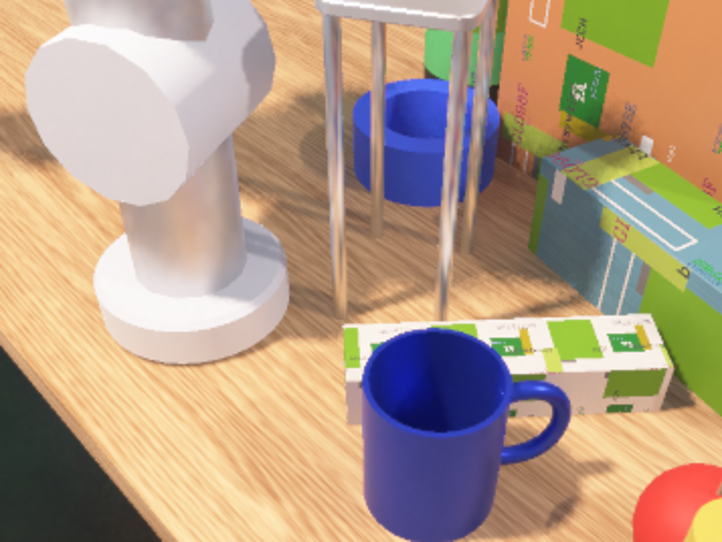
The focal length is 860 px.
- the point at <702, 496> depth value: 38.5 centimeters
- the point at <625, 272> depth value: 53.6 centimeters
- the point at <247, 51> depth value: 47.6 centimeters
- the point at <532, 411> depth value: 49.8 centimeters
